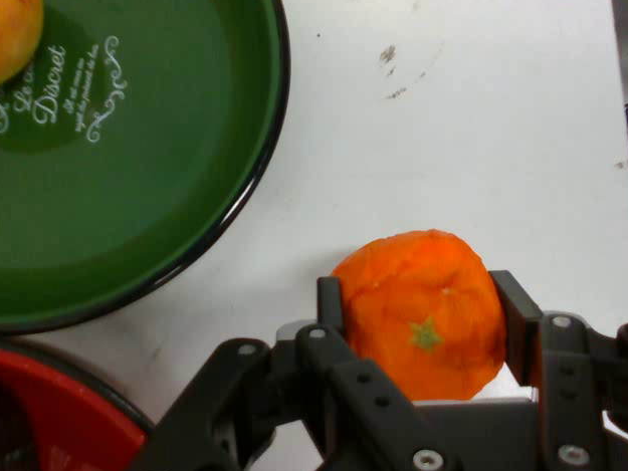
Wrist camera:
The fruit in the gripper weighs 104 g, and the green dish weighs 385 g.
Input: What distance is there between pixel (2, 273) and the orange located at (423, 307)?
Output: approximately 18.8 cm
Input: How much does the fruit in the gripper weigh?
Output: The fruit in the gripper weighs 104 g.
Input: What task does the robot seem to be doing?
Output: Picking up or moving a fruit
Input: Looking at this photo, is pixel (575, 417) or pixel (2, 273) farther from where the picture was taken?
Output: pixel (2, 273)
Input: Are the camera and the orange located at (423, 307) separated by more than 8 cm? Reply YES or NO.
Output: YES
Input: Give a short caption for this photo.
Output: Gripper holding an orange beside colorful dishes
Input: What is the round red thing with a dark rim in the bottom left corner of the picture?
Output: A red bowl or dish
